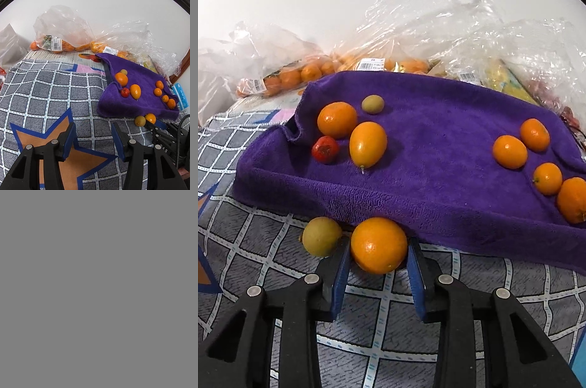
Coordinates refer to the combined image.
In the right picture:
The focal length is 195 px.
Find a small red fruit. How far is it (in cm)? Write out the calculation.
Location: (325, 149)
Endpoints: (315, 159), (335, 139)
Size in pixels = sqrt((335 - 315)^2 + (159 - 139)^2) = 28 px
Physical size: about 2.4 cm
Distance from the camera = focal length * physical size / size in pixels = 195 * 2.4 / 28 = 16.7 cm
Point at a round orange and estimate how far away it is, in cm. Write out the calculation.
Location: (379, 245)
Endpoints: (350, 245), (407, 245)
Size in pixels = 407 - 350 = 57 px
Physical size: about 3.2 cm
Distance from the camera = focal length * physical size / size in pixels = 195 * 3.2 / 57 = 10.9 cm
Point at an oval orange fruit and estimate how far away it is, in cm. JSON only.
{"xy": [368, 144], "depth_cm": 14.9}
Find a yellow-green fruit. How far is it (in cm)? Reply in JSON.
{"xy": [321, 237], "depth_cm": 11.2}
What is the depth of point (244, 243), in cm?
12.7
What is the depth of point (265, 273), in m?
0.11
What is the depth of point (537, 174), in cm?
13.7
